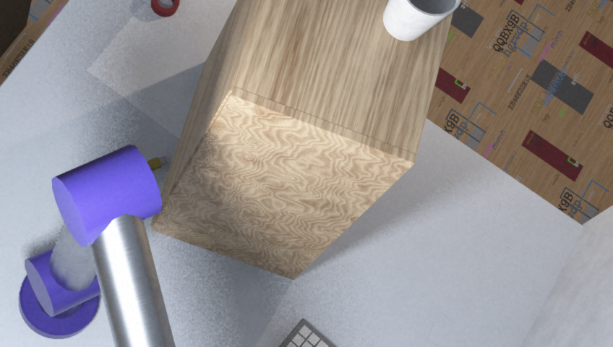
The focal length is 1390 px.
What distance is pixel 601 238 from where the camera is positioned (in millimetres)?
2414

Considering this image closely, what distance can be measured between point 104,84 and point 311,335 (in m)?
0.560

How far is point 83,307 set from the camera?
223.1cm

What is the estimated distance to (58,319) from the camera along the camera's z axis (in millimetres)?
2214

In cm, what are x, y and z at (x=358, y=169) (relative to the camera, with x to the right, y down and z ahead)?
(7.1, -0.5, 189.3)

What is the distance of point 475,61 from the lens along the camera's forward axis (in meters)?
3.466

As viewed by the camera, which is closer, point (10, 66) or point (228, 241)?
point (228, 241)

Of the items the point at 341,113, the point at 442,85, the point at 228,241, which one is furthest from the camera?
the point at 442,85

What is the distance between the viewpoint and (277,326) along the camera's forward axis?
7.699ft

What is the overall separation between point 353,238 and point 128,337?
2.613 feet

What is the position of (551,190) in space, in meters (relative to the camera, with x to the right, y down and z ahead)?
(0.602, 0.042, 3.405)

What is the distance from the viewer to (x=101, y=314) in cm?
227.1

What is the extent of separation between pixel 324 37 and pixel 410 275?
710mm

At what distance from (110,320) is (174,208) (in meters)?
0.512

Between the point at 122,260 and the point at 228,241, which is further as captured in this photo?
the point at 228,241

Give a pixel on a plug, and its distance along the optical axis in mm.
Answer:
(157, 163), 2368 mm

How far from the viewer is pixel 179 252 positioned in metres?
2.341

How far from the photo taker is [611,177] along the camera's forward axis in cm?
346.4
